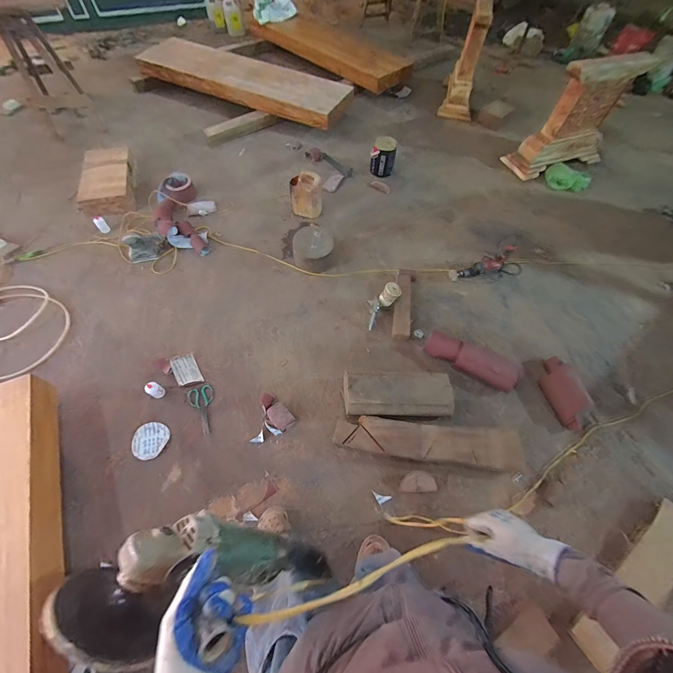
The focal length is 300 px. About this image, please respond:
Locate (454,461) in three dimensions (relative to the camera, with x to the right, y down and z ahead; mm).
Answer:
(495, 524, 1275)

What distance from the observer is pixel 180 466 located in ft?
4.177

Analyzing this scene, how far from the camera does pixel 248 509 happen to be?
1.215 m

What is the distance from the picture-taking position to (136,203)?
198.1cm

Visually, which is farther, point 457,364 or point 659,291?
point 659,291

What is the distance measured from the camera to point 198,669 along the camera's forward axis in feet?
0.971

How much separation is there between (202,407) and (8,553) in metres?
0.693

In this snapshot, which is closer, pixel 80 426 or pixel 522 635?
pixel 522 635

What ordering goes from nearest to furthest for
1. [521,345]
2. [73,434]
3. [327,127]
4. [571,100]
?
[73,434] < [521,345] < [571,100] < [327,127]

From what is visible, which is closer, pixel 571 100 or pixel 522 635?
pixel 522 635

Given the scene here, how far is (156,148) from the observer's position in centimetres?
217.8

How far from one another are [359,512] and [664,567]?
1205 millimetres

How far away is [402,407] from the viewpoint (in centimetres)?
134.6

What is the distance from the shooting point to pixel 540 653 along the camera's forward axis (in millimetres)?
1018

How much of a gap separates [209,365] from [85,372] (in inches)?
21.61

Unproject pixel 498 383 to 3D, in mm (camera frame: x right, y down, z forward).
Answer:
(792, 229, 1482)

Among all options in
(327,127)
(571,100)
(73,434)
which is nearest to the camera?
(73,434)

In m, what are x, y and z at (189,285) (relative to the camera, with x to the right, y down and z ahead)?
(-0.832, -0.285, 1.714)

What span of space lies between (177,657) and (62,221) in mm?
2379

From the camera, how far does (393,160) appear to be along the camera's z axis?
2.085m

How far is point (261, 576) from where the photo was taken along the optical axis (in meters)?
0.479

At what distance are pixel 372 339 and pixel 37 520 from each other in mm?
1435

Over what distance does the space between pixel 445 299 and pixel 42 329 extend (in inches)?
84.13
